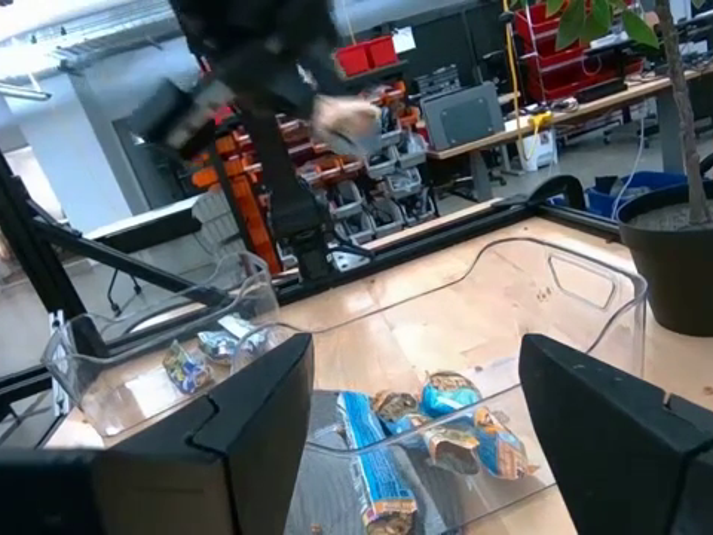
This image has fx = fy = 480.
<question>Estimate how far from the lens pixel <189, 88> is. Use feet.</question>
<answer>0.9ft</answer>
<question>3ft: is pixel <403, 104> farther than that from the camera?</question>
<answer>yes</answer>
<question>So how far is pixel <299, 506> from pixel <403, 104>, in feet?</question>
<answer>7.3ft</answer>
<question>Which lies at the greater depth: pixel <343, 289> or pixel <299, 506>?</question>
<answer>pixel <343, 289></answer>
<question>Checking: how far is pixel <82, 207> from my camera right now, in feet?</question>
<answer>16.2ft</answer>
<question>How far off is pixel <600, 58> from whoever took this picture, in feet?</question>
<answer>15.4ft</answer>
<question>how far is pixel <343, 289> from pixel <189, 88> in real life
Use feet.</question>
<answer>1.6ft</answer>
